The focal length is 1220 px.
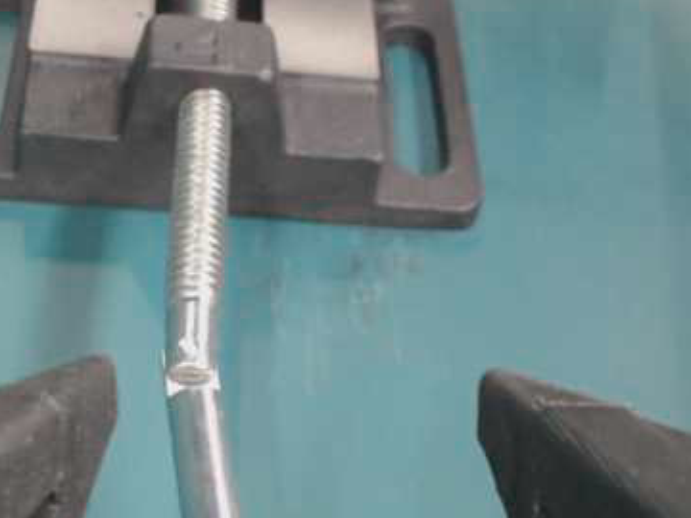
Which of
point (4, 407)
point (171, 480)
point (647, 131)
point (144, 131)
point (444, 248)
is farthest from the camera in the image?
point (647, 131)

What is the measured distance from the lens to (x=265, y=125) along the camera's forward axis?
1.065 ft

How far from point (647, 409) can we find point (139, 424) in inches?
5.35

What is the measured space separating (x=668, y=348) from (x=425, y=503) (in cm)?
9.1

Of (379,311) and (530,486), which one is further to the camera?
(379,311)

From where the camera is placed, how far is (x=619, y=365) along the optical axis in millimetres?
339

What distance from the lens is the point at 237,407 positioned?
311 millimetres

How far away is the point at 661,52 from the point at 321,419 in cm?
19.9

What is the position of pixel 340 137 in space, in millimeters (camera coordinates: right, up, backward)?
(-1, 34, -340)

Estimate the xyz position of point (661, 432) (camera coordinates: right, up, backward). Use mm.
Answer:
(33, -18, -130)

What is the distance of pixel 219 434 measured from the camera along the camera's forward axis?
245mm

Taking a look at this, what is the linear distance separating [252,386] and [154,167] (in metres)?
0.067

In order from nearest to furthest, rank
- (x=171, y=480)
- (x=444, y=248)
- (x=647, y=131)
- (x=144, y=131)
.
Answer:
(x=171, y=480) < (x=144, y=131) < (x=444, y=248) < (x=647, y=131)

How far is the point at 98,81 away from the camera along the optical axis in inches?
13.27

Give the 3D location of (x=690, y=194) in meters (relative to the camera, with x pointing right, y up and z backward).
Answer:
(0.107, 0.020, -0.387)

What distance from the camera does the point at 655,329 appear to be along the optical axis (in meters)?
0.350

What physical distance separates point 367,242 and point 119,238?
7.1 cm

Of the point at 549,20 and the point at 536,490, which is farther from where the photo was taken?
the point at 549,20

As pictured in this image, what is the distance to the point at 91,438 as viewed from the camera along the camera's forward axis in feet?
0.496

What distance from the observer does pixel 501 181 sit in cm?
37.8

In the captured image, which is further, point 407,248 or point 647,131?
point 647,131

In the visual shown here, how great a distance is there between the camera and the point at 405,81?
0.401 metres

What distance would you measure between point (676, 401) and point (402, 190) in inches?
3.79
